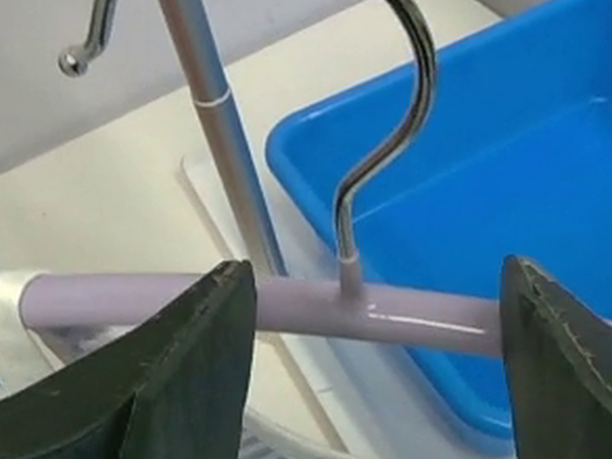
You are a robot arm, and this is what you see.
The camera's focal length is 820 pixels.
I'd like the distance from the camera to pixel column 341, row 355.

63.9 cm

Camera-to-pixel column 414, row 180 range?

73.8 cm

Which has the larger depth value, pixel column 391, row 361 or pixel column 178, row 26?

Pixel column 391, row 361

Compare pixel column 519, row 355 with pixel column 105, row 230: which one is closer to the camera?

Pixel column 519, row 355

